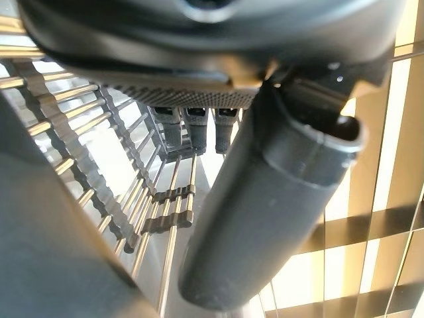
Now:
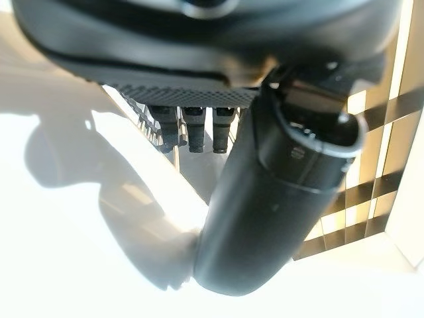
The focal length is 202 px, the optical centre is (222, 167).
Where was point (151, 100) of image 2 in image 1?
on the gripper
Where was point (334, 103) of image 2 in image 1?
on the gripper
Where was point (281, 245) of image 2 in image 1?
on the gripper
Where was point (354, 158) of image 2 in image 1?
on the gripper
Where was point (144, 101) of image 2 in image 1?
on the gripper
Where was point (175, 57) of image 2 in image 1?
moved
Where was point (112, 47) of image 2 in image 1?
on the gripper
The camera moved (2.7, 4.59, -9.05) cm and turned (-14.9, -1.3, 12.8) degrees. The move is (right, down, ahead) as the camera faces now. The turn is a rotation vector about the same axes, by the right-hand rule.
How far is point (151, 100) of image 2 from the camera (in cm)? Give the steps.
Same point in image 1: it moves with the camera, so can't triangulate
Estimated depth ~ 7.9 cm
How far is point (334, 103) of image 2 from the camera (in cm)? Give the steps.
Same point in image 1: it moves with the camera, so can't triangulate
Estimated depth ~ 5.2 cm
